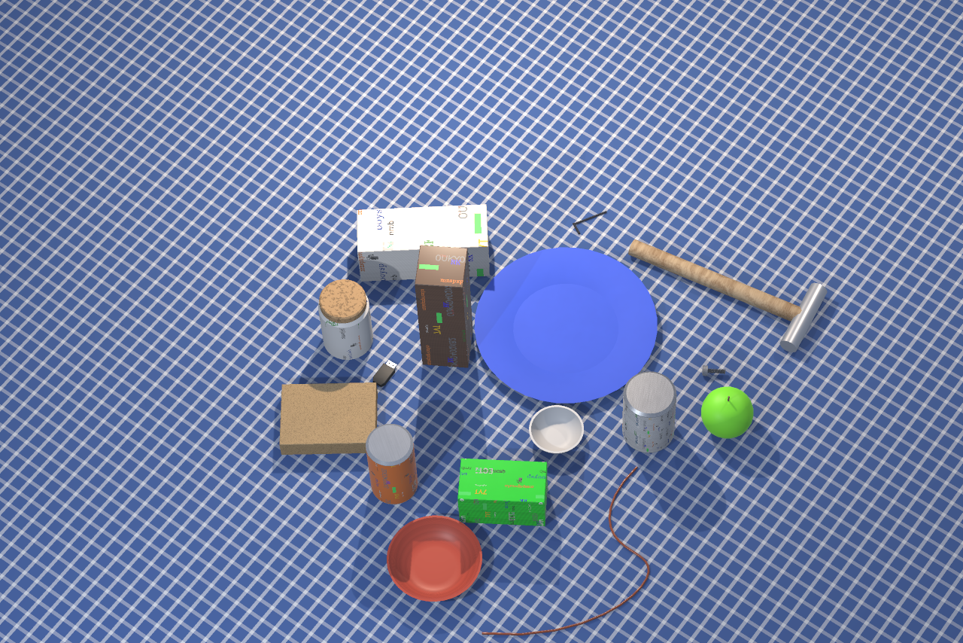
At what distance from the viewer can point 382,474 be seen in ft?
11.878

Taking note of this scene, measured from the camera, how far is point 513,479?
363.1 cm

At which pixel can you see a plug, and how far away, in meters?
(384, 373), 3.799 meters

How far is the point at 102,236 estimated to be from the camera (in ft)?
12.956

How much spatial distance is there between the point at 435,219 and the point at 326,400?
1.049 feet

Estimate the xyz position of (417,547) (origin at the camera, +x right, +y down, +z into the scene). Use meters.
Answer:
(-0.089, 0.314, 3.655)

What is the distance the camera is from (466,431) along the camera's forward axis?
375.5 cm

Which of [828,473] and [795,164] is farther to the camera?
[795,164]

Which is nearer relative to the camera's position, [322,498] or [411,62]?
[322,498]

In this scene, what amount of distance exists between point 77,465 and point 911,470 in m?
1.182

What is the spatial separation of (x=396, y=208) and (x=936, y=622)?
3.224 feet

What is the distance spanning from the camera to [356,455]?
3.740 meters

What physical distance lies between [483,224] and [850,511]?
2.221ft

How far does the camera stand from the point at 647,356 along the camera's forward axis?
12.440 ft

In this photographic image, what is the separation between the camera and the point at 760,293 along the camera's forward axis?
3.831 m

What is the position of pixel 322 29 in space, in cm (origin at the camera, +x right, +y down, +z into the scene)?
(-25.1, -46.0, 414.2)

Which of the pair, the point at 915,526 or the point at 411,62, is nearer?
the point at 915,526

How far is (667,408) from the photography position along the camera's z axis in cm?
363.9
